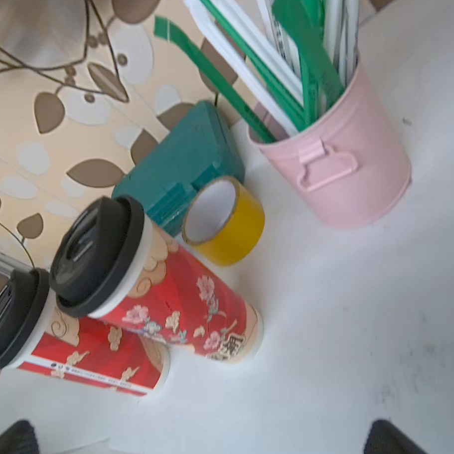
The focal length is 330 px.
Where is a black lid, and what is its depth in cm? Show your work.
Location: (99, 242)
Opposite edges: (63, 311), (126, 196)
Apparent span = √((126 − 63)² + (311 − 196)²) = 131 px
Real span ≈ 8.6 cm
Depth = focal length × real span / apparent span = 330 × 8.6 / 131 = 21.7 cm
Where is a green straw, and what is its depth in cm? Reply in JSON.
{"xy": [286, 16], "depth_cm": 17.4}
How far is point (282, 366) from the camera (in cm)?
28.7
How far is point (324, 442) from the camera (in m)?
0.238
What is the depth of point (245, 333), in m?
0.297
